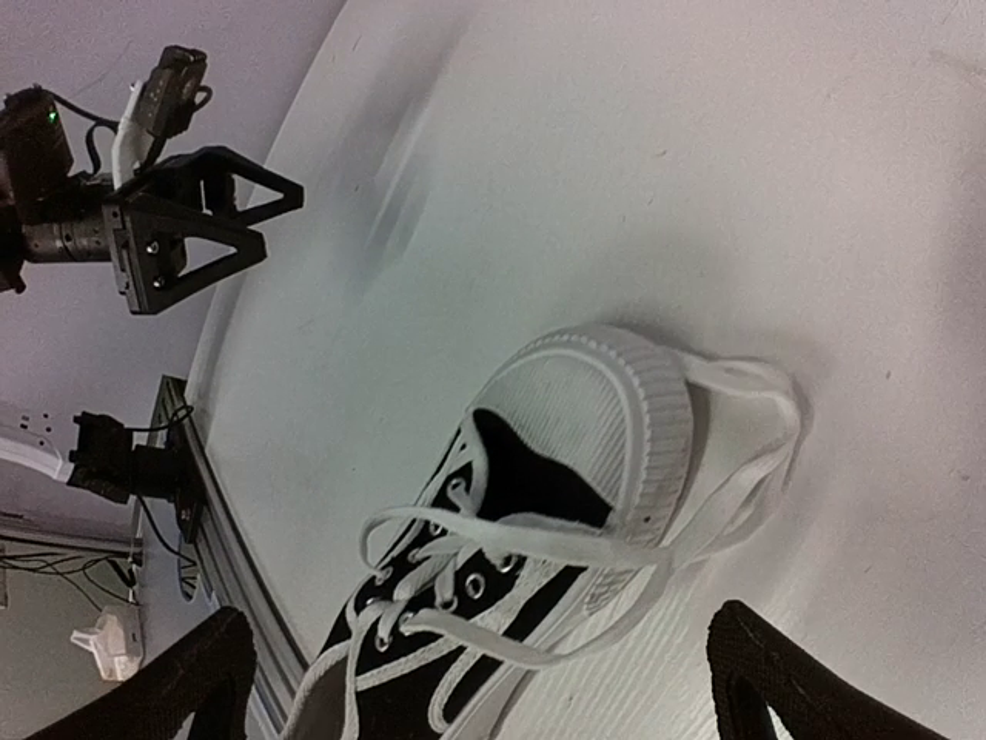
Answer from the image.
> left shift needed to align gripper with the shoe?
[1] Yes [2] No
[2]
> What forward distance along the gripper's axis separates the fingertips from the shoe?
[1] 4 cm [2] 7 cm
[2]
